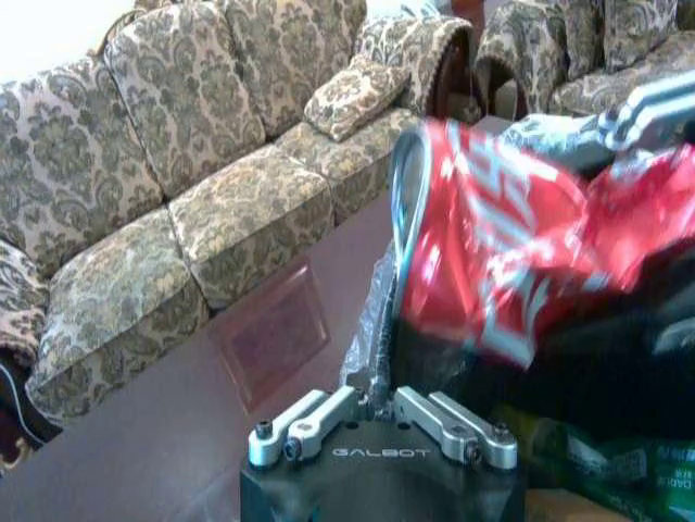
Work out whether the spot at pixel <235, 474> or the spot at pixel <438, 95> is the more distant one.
the spot at pixel <438, 95>
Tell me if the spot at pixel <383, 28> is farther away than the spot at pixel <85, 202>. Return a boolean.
true
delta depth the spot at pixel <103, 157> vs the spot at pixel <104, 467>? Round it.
0.8 m
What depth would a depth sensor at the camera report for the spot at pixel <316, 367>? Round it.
0.7 m
